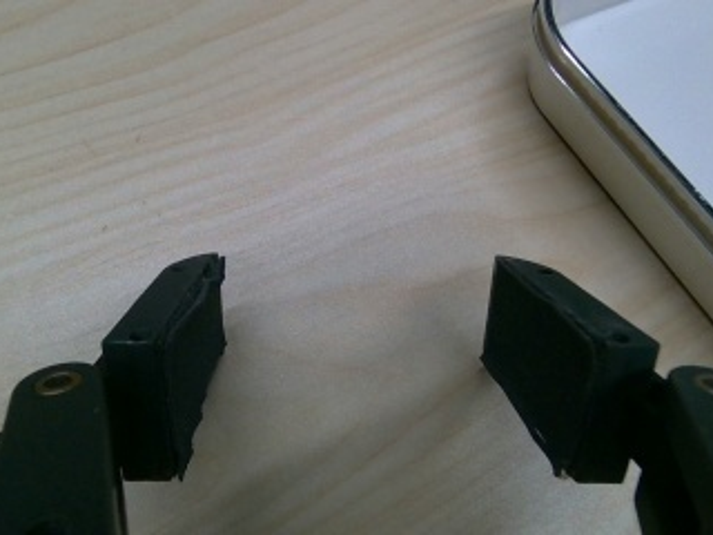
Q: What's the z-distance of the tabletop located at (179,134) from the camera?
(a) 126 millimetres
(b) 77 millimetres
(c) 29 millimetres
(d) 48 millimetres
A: (a)
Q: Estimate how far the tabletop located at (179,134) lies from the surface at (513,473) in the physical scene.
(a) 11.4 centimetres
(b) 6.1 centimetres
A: (a)
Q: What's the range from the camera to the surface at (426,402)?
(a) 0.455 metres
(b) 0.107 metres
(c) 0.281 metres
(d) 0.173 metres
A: (b)
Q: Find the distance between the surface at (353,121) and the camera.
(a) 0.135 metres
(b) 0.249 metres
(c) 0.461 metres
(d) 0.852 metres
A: (a)
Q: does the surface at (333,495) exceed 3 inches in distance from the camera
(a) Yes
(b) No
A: (a)
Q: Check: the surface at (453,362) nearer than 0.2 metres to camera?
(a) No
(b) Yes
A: (b)
